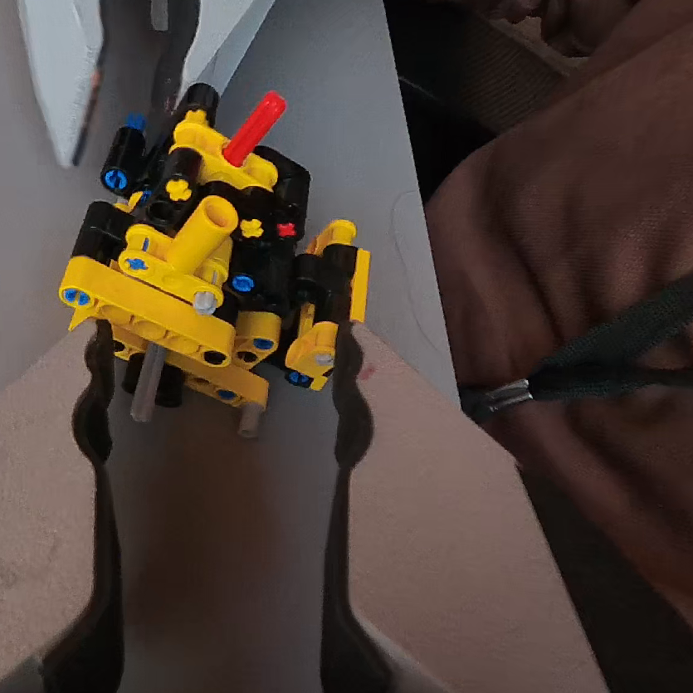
<question>Based on this photo, what's the distance between point (178, 651) and point (320, 451)? (in mm) Answer in a sentence.</question>
<answer>Point (320, 451) lies at a distance from point (178, 651) of about 68 mm.</answer>
<question>What's the distance to point (150, 592) from the camera position? (in mm) Answer in a sentence.</question>
<answer>Point (150, 592) has a depth from the camera of 142 mm.</answer>
<question>Point (283, 324) and point (72, 467): which one is nearer to the camera? Answer in a sentence.</question>
<answer>Checking point (283, 324) against point (72, 467), the one with less depth is point (72, 467).</answer>
<question>Estimate the true distance between point (283, 324) and point (72, 467). (in mm) Answer in a sentence.</question>
<answer>Between point (283, 324) and point (72, 467), the distance is 79 mm.</answer>
